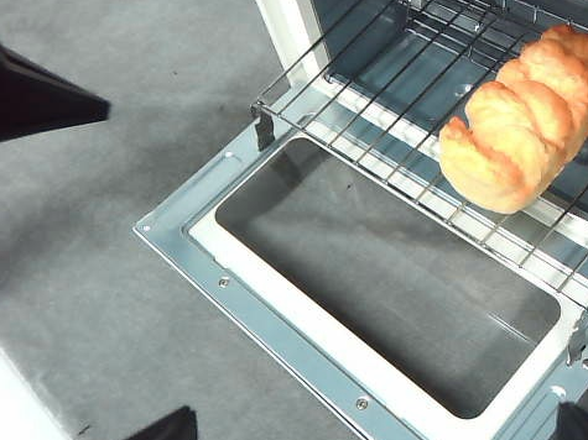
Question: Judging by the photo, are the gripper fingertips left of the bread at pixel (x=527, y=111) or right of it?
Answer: left

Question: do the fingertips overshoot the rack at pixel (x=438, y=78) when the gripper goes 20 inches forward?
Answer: yes

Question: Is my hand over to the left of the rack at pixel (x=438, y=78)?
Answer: yes

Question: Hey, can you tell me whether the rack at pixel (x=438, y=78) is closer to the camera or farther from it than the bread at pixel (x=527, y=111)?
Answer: farther

